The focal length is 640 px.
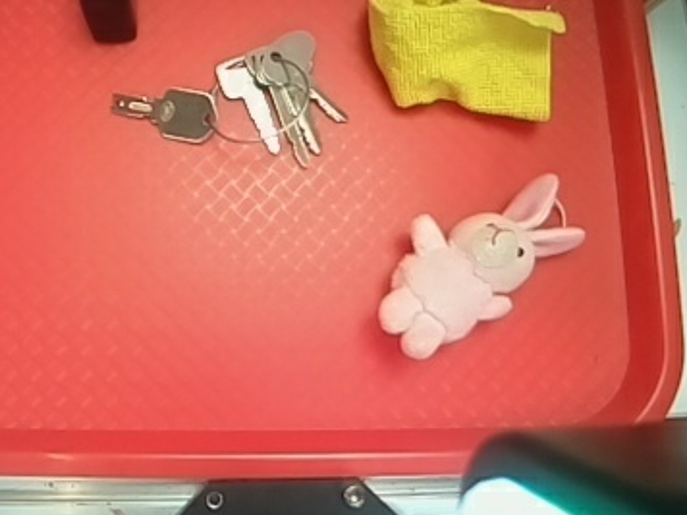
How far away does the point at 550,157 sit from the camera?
329 mm

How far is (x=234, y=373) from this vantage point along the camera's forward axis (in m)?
0.287

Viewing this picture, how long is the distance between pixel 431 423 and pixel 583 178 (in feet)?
0.462

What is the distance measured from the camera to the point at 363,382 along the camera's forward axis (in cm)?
29.8

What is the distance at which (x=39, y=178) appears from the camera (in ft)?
0.921

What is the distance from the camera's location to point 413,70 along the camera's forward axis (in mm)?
307

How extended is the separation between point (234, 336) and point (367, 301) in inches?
2.52

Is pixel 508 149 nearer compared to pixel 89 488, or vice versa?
pixel 89 488

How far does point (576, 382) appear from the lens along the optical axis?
31.6 cm

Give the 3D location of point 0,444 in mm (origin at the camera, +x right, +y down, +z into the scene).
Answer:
(-148, 83, 256)

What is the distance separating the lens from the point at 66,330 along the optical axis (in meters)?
0.275

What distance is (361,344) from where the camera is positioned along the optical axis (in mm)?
300

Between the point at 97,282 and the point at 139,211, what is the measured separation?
3.9cm

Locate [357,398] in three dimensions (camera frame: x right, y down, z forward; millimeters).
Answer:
(7, 65, 297)

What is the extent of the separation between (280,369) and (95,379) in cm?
8.5

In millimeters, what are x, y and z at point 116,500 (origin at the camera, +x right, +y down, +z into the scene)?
(-99, 108, 267)

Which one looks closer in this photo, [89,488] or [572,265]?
[89,488]

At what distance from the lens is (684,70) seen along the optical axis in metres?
0.351

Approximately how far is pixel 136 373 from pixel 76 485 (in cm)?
5.6

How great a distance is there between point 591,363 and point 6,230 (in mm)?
282
